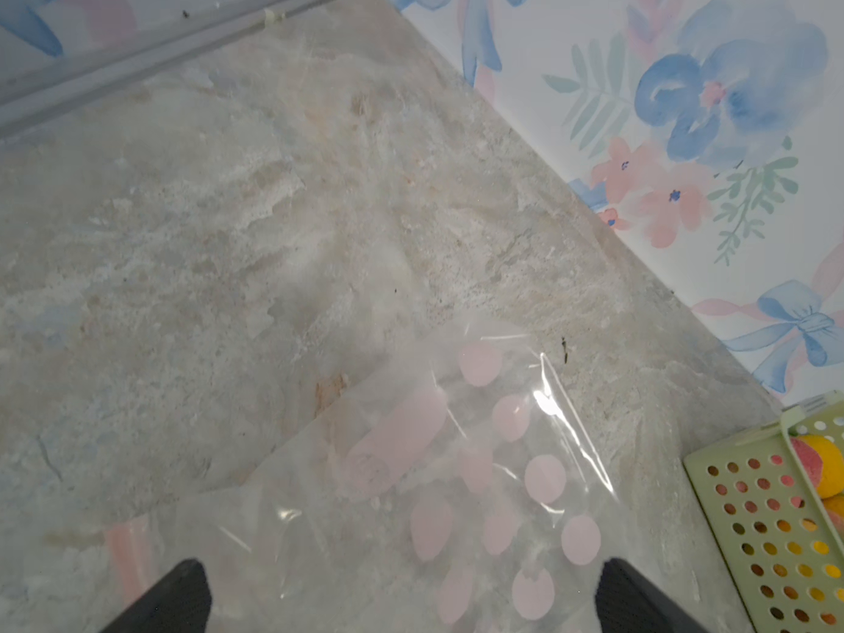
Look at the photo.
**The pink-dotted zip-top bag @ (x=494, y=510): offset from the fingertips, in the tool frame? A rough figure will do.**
Right 2 inches / down 4 inches / forward 5 inches.

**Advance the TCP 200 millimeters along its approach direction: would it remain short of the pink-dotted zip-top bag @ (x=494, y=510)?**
Nope.

